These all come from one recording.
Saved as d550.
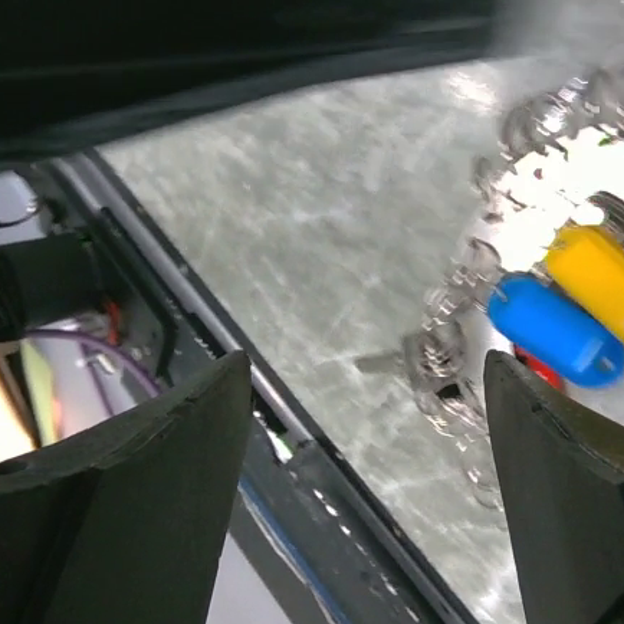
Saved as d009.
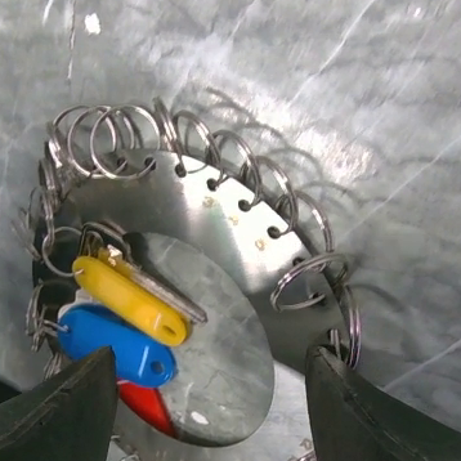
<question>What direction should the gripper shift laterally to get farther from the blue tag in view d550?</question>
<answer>left</answer>
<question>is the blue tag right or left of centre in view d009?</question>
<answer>left</answer>
